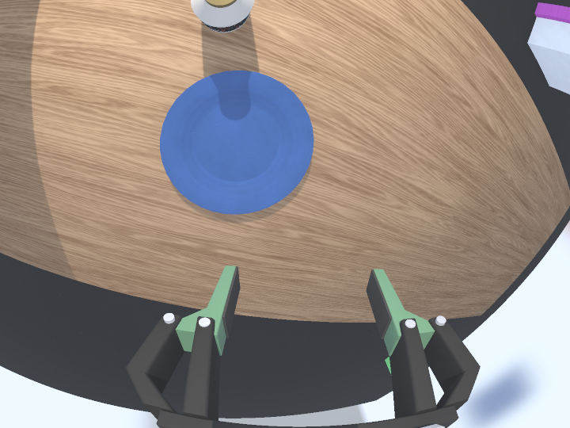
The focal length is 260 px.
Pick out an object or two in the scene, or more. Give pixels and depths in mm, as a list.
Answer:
- plate (237,142): 342 mm
- bottle (222,13): 172 mm

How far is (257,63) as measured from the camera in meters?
0.290

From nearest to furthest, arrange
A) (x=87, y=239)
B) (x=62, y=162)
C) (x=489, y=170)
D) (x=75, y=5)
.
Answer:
(x=75, y=5), (x=62, y=162), (x=87, y=239), (x=489, y=170)

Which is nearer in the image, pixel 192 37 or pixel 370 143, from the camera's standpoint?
pixel 192 37

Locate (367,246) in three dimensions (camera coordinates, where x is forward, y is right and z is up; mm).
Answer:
(518, 168, -67)

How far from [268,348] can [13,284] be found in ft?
6.753

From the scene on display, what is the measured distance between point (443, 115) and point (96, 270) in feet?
2.314

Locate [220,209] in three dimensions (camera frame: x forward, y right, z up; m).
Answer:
(0.376, -0.094, 0.006)

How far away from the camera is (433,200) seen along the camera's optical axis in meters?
0.482

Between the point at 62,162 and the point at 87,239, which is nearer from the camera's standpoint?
the point at 62,162

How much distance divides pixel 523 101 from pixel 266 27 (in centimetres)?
56.1

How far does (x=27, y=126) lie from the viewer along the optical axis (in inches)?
9.72

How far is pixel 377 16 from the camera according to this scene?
27.0 cm

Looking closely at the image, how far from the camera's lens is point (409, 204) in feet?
1.552

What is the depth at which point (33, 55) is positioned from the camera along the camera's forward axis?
0.643ft

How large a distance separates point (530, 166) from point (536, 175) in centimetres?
7.4

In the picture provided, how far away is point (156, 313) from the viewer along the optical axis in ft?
4.793

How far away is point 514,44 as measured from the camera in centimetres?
83.2
